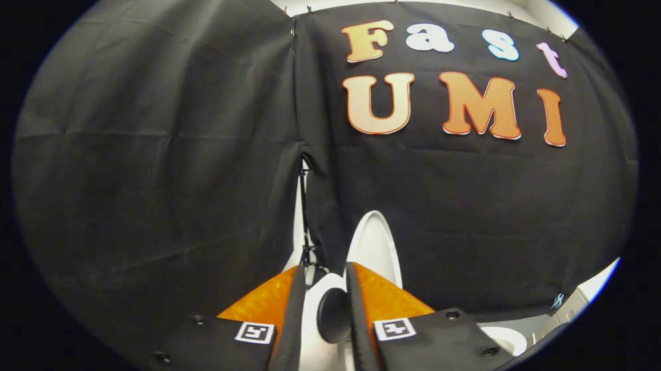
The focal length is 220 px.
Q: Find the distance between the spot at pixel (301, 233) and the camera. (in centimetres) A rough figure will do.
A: approx. 138 cm
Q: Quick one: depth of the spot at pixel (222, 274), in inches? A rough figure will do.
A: approx. 29 in
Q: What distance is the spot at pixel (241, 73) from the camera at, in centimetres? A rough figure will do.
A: approx. 79 cm
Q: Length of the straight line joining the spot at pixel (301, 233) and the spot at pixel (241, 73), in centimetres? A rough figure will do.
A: approx. 113 cm
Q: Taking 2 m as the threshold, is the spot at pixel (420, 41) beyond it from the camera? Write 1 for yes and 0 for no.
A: 0
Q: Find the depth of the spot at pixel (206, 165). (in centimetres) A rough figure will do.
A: approx. 69 cm
